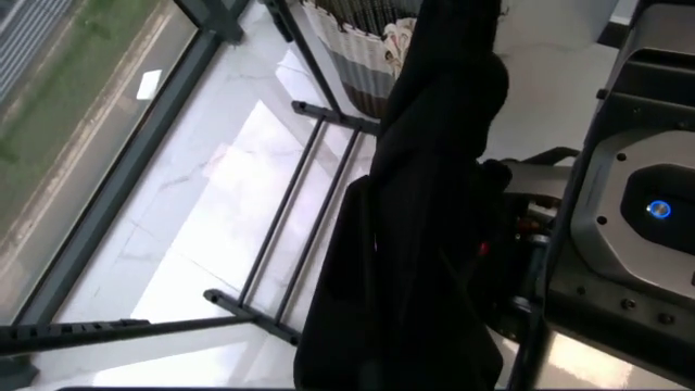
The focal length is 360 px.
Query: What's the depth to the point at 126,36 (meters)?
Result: 1.24
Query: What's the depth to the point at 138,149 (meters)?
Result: 1.36
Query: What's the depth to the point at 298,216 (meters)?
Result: 1.18
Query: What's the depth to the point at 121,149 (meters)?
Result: 1.37
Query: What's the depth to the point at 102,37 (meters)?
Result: 1.18
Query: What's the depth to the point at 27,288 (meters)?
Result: 1.26
